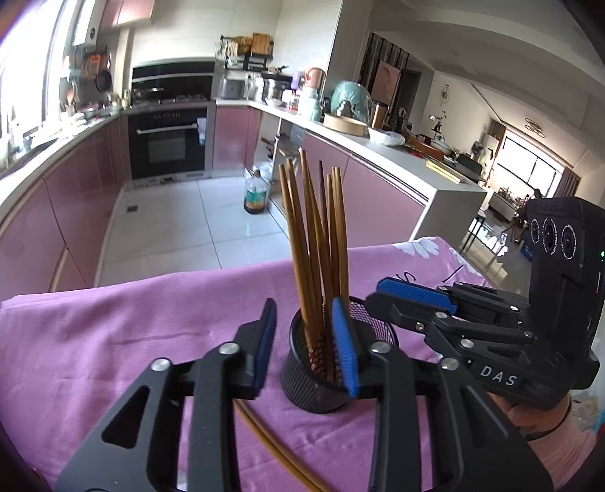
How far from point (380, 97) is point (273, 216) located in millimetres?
2894

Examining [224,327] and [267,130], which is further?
[267,130]

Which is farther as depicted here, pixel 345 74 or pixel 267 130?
pixel 267 130

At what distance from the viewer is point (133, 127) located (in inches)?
56.28

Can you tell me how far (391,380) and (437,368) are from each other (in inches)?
1.00

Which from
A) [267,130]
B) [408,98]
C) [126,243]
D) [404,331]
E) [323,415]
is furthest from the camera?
[408,98]

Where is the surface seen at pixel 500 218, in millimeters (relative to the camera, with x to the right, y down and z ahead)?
(3783, -505, 3269)

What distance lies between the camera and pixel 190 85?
174.0 cm

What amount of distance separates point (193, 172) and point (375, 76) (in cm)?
299.3

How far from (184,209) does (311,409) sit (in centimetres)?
181.8

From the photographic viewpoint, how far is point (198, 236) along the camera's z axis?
57.72 inches

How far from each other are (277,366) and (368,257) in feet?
0.85

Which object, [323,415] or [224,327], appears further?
[224,327]

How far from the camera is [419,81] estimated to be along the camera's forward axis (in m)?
3.17

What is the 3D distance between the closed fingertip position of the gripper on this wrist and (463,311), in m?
0.12

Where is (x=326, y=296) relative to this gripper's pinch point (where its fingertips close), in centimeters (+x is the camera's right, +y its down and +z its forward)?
(1.7, 0.4, 3.9)

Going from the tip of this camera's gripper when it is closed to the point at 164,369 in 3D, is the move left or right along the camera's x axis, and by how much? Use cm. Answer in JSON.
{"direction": "left", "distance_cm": 4.9}

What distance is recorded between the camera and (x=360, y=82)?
2822 mm

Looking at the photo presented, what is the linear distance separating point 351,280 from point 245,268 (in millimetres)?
165

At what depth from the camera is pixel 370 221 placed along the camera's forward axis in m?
0.87

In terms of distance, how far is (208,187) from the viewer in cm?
201.0

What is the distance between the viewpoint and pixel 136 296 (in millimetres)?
238

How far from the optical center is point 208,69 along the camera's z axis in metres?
1.75

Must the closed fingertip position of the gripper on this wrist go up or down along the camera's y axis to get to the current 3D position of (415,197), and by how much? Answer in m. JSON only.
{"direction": "up", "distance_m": 0.185}

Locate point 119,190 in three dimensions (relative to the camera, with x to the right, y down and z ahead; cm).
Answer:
(-167.6, -49.3, 158.0)

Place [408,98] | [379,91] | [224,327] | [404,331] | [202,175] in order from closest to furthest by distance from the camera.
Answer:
[224,327]
[404,331]
[202,175]
[379,91]
[408,98]

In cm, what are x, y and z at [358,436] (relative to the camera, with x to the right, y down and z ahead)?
(5.7, 20.3, 17.8)
